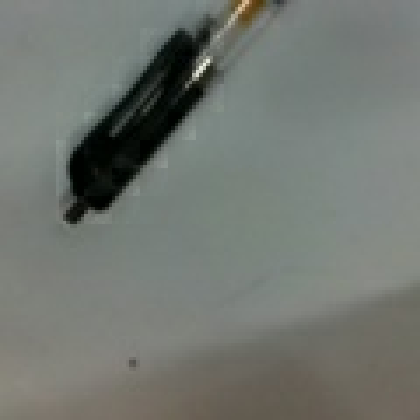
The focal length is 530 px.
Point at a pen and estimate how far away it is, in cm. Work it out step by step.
Pixel: (134, 134)
Edges: (138, 79), (183, 118)
Apparent size = √((183 - 138)² + (118 - 79)²) = 60 px
True size ≈ 1.5 cm
Distance = focal length · true size / apparent size = 530 · 1.5 / 60 = 13.2 cm
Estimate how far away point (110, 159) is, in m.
0.139
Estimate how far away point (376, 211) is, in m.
0.152
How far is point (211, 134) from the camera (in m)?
0.144
